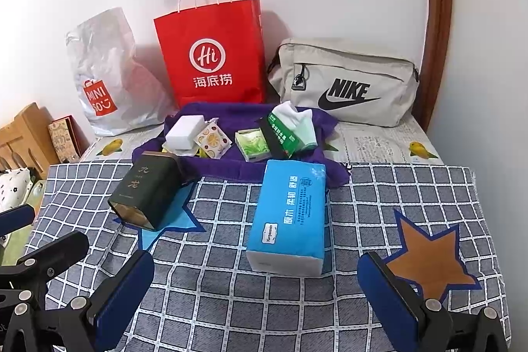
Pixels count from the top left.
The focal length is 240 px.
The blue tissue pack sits 26 cm from the camera.
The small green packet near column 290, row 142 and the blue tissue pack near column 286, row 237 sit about 21 cm from each other.
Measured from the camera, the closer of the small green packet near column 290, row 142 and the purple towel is the small green packet.
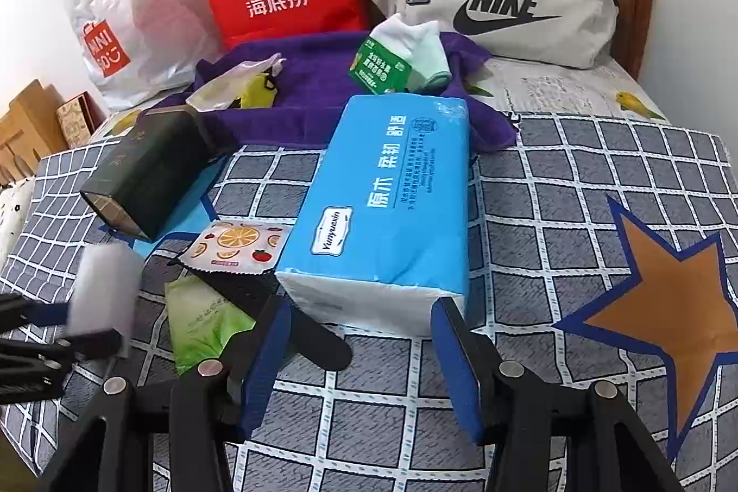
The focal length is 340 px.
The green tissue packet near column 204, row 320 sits 17 cm from the camera.
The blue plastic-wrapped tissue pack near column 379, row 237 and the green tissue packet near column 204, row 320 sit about 11 cm from each other.
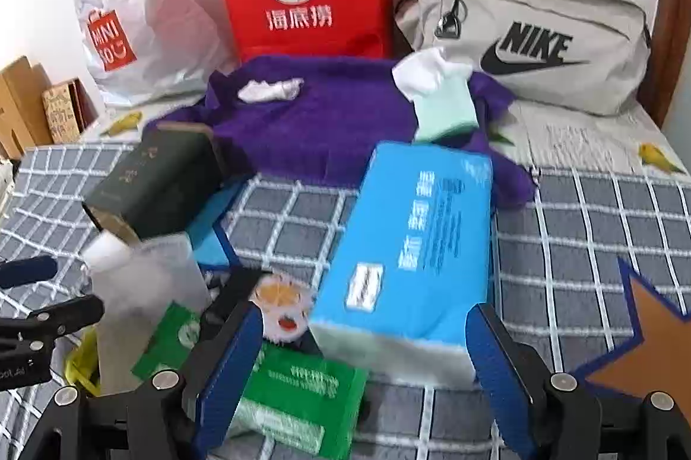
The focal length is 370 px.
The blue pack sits 18 cm from the camera.
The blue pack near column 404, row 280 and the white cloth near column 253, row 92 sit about 37 cm from each other.
